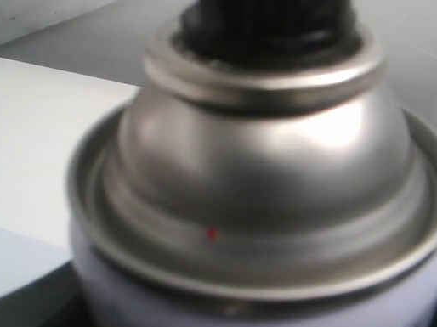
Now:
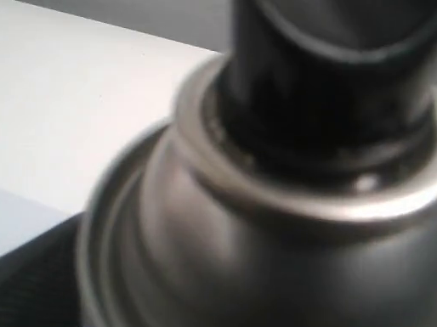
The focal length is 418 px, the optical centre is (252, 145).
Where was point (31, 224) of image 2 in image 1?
[42, 263]
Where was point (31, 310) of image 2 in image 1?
on the gripper
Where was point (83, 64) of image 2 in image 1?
[87, 117]
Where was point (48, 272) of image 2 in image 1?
on the gripper
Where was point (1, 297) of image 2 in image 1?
on the gripper
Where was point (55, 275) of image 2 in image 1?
on the gripper
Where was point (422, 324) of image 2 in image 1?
on the gripper
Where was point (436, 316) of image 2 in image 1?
on the gripper
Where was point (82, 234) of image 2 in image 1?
on the gripper
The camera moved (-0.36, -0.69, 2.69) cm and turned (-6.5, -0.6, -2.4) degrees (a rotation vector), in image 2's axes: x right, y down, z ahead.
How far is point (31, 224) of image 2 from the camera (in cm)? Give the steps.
Same point in image 1: (42, 263)
Lens distortion: small
Corrected for the turn = (42, 263) rotated by (6.5, 0.6, 2.4) degrees = (49, 204)
Shift in y = 204 - 224 = -20 px
Pixels from centre = 204 - 145 = 59 px
Depth = (focal length × move down - pixels from centre × move ahead) / shift = (418 × (-0.69) - 59 × 2.69) / (-20) = (-288.42 - 158.71) / (-20) = -447.13 / (-20) = 22.4 cm
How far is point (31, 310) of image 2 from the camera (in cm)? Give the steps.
Same point in image 1: it moves with the camera, so can't triangulate
Estimated depth ≈ 7.2 cm
